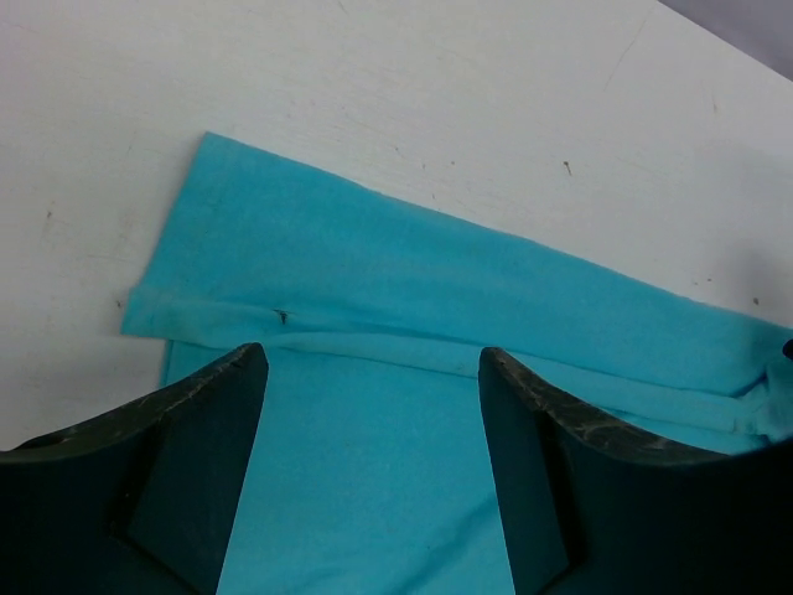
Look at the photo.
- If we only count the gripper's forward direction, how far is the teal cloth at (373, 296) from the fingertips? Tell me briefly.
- Estimated 3.5 in.
